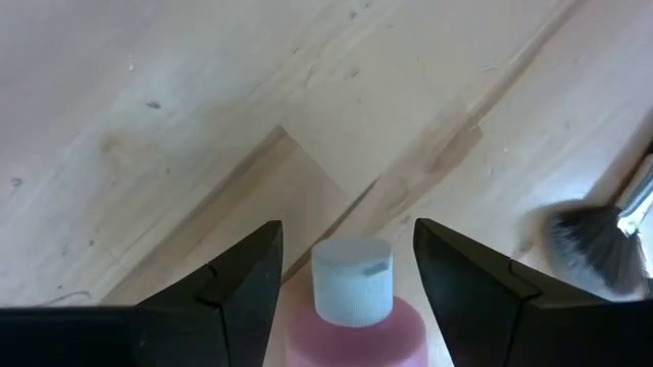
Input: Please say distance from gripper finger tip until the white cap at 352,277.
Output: 0.013 meters.
